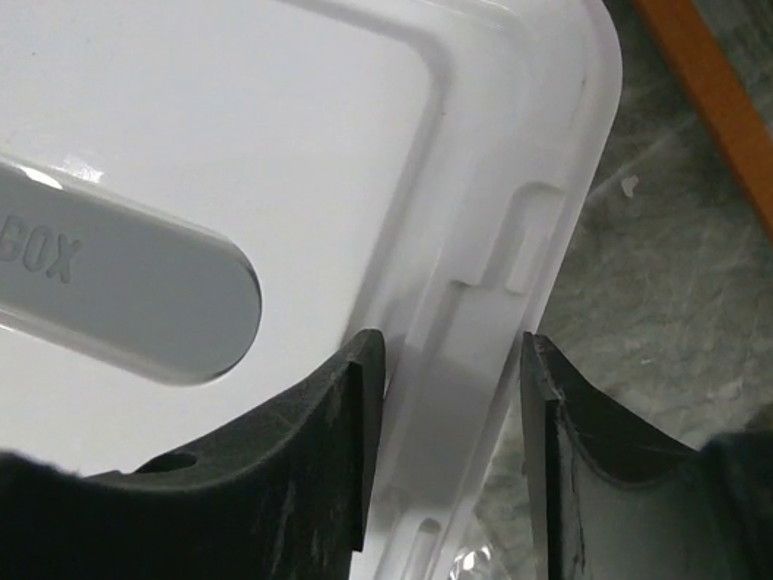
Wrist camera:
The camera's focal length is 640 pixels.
Would a 0.02 m advance of the TCP along its approach vector fall short of the lid at column 228, row 139?
Yes
Is the lid at column 228, row 139 positioned to the left or right of the gripper in this frame? Tell me briefly.
The lid at column 228, row 139? left.
